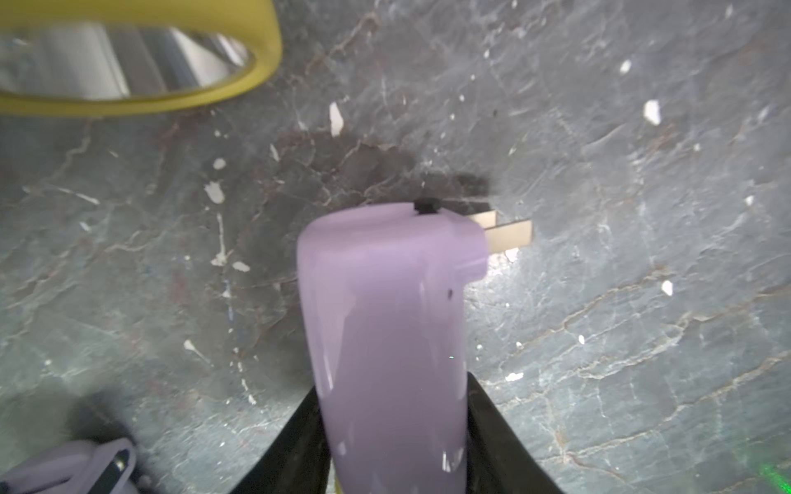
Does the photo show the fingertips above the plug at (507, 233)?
no

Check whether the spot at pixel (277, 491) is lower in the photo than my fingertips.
yes

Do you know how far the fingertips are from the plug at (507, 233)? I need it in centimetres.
6.2

